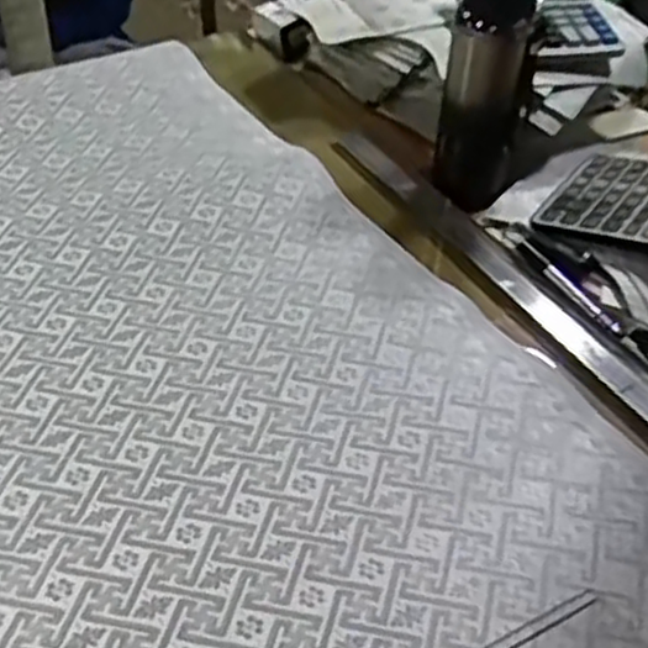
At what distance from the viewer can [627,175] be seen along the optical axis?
0.963 m

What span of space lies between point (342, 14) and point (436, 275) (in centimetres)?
39.4

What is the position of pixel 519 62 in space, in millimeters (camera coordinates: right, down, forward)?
(184, -247, 850)

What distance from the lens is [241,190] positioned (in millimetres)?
921

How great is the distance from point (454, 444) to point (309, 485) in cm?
11.9

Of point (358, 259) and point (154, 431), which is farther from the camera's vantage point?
point (358, 259)

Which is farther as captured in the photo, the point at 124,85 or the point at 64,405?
the point at 124,85

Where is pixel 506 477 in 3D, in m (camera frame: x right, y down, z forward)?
(0.138, 0.116, 0.676)

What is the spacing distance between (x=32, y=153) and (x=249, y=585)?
589mm

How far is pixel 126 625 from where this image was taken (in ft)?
1.870

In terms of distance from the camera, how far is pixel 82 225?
880 mm

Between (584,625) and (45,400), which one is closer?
(584,625)

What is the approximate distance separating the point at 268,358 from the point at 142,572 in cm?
22.3

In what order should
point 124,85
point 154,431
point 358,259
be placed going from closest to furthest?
point 154,431 < point 358,259 < point 124,85

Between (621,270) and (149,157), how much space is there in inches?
19.87

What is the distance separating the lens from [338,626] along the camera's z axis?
57.3cm

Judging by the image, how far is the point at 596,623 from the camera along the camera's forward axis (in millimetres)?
584

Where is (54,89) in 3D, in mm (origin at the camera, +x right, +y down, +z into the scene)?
(-321, -279, 1062)

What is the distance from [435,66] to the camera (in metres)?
1.009

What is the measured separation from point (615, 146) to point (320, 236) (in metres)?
0.451

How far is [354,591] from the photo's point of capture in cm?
59.5

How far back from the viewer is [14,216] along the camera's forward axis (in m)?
0.890

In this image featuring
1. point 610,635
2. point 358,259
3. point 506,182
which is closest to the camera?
point 610,635
